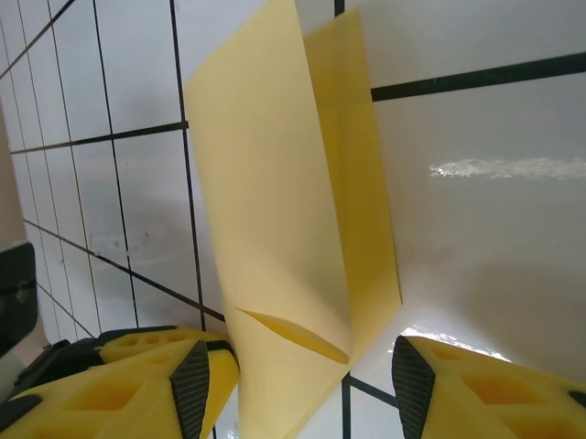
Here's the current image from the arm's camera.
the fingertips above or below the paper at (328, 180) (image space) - Below.
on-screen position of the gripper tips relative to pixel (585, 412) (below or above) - Above.
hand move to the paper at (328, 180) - Right 0.9 cm; up 3.2 cm; forward 4.4 cm.
